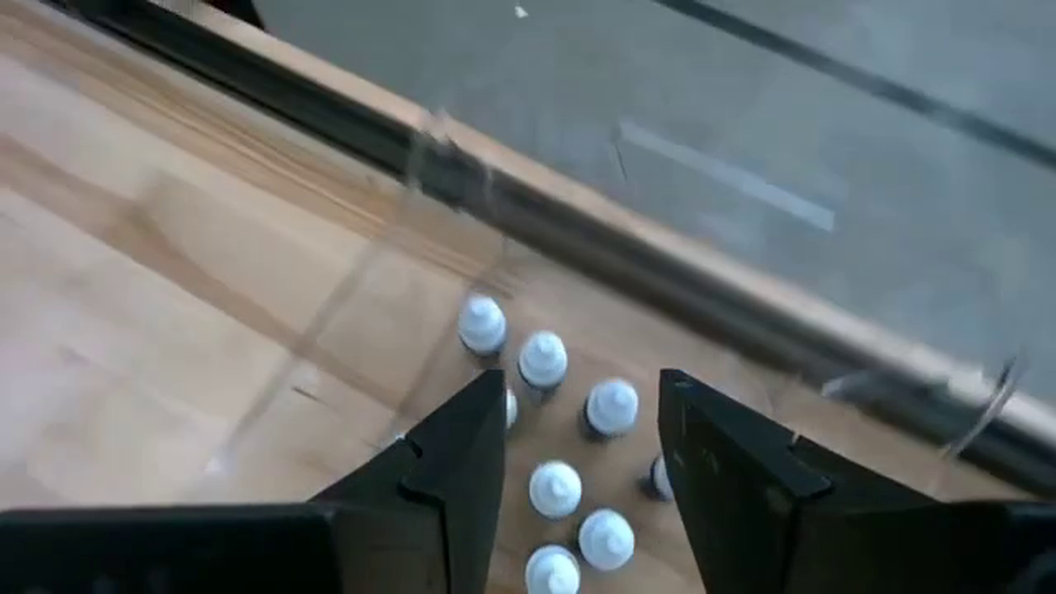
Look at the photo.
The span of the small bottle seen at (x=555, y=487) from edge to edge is 1.7cm.
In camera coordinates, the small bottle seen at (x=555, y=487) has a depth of 17.9cm.
